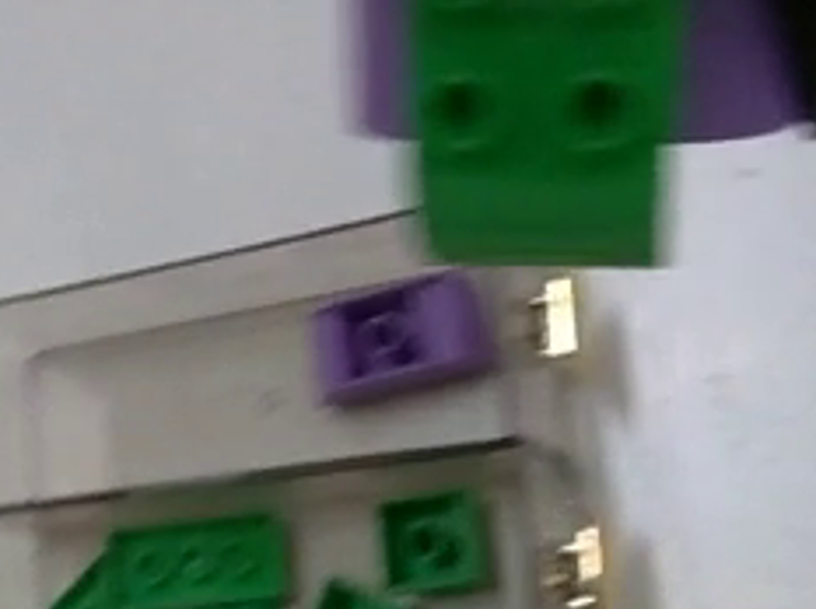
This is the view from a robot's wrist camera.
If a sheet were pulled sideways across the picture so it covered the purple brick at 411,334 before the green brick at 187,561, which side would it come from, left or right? Right
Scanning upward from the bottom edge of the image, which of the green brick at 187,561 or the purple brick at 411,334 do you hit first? The green brick
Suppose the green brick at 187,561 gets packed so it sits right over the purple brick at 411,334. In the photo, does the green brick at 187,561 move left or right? Right
